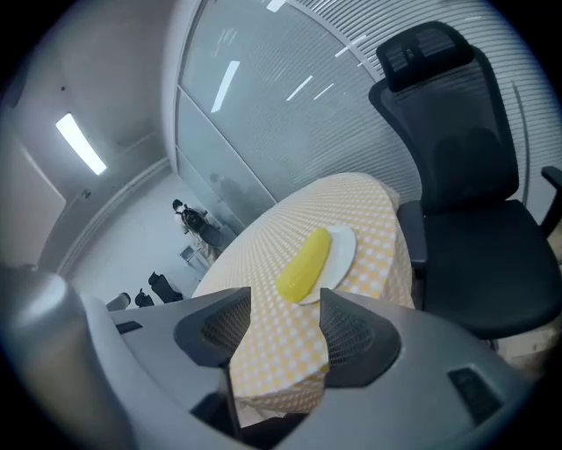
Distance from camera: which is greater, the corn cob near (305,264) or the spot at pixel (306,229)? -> spot at pixel (306,229)
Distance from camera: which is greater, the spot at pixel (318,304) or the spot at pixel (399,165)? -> spot at pixel (399,165)
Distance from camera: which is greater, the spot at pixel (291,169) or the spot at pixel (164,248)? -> spot at pixel (164,248)
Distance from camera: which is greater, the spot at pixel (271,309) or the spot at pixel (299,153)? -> spot at pixel (299,153)
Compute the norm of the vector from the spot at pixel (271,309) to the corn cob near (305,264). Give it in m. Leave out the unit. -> 0.108
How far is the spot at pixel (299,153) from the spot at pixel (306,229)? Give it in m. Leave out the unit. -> 0.625
